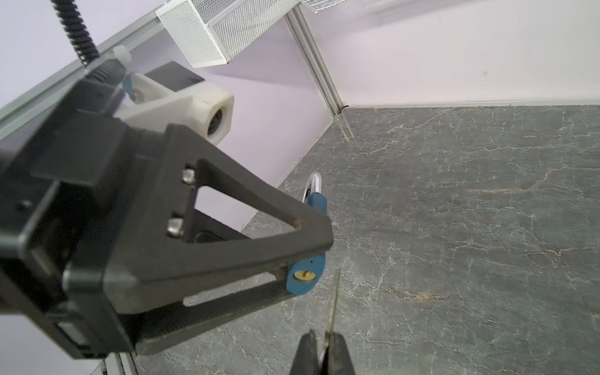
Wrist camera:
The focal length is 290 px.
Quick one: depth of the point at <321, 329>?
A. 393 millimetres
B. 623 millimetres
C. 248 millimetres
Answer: A
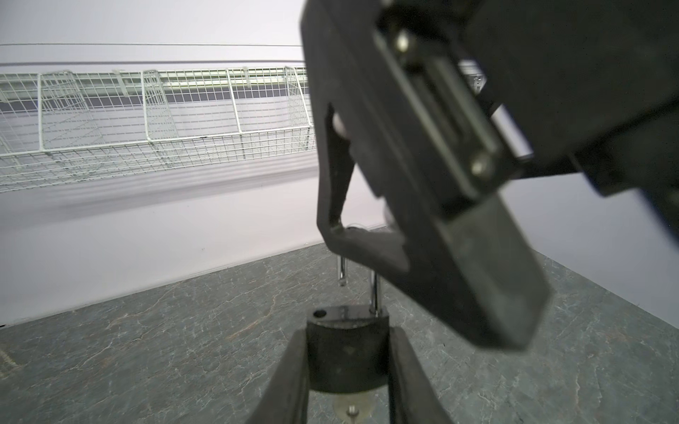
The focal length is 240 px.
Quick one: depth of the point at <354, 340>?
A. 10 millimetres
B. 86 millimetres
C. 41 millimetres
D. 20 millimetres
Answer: B
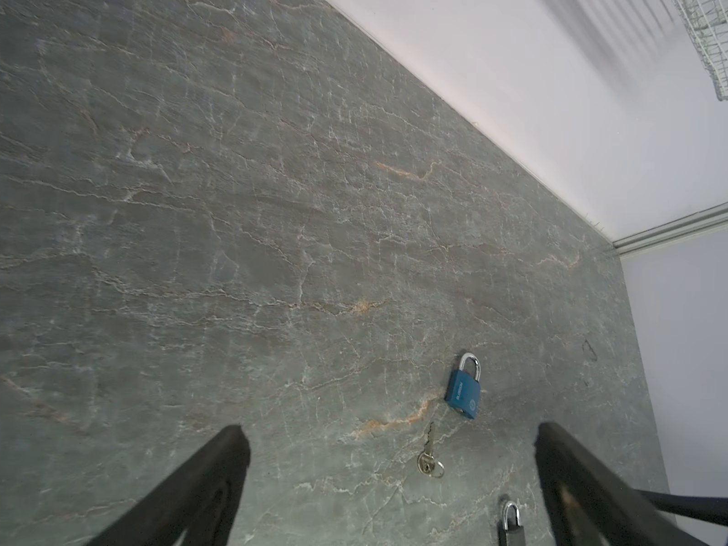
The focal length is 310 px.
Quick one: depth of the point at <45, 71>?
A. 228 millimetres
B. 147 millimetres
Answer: A
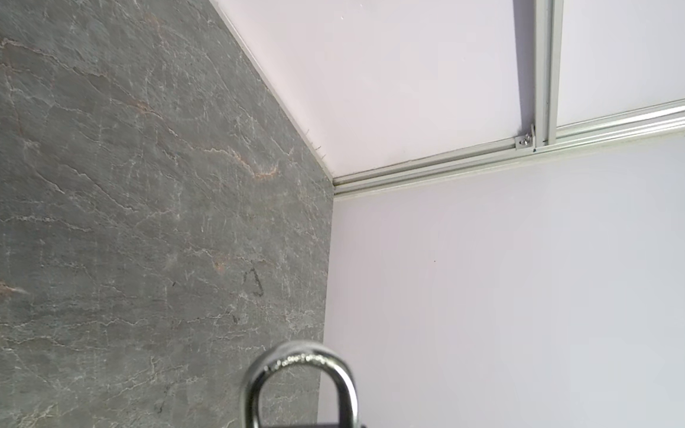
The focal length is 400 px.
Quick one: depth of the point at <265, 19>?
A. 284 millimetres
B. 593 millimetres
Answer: B
